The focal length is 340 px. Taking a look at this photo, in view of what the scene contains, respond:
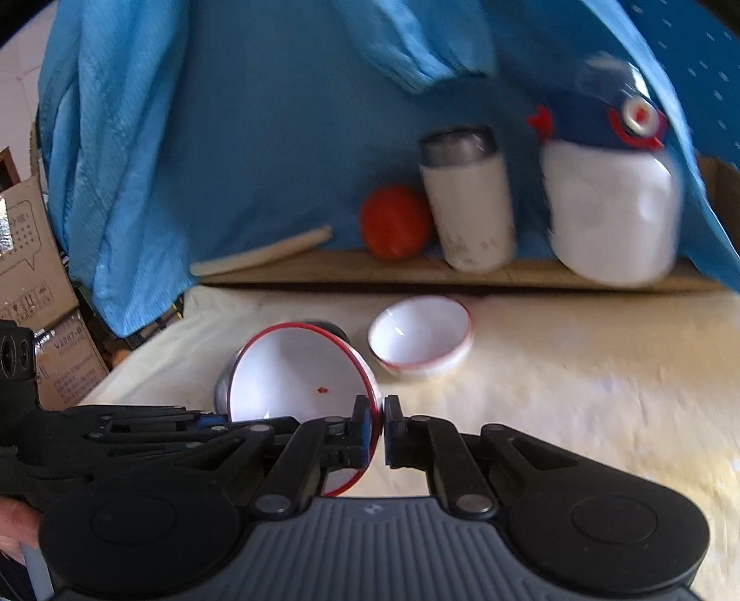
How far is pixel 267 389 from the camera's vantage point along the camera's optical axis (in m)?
0.166

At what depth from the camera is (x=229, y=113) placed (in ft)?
1.096

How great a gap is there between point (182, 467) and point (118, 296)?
46.1cm

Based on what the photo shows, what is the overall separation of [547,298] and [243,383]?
24.4 centimetres

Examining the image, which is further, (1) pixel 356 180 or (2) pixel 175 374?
(2) pixel 175 374

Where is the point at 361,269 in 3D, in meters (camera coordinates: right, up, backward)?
(-0.013, 0.050, -0.326)

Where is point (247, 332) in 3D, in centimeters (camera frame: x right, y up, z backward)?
(-16.6, -1.5, -42.3)

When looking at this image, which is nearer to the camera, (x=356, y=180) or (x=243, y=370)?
(x=243, y=370)

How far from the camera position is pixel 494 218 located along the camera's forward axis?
9.23 inches

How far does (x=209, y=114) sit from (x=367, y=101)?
23.4 cm

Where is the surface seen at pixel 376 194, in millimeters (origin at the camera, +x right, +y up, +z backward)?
(1, 115, -296)

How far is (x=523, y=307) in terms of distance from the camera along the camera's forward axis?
281mm

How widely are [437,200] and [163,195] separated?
384 mm

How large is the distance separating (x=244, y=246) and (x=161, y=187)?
6.14 inches

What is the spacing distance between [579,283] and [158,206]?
0.512m

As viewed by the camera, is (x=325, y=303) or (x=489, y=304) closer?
(x=489, y=304)

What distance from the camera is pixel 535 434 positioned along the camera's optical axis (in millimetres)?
205

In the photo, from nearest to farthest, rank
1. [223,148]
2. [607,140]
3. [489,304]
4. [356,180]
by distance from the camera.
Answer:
[607,140], [489,304], [356,180], [223,148]

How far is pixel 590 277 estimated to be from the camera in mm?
209

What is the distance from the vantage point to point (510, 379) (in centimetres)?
25.0

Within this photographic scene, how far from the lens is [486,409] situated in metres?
0.236

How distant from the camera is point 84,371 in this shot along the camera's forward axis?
36.0 cm

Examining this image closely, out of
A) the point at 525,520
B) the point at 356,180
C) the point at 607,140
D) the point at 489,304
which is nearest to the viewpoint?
the point at 525,520
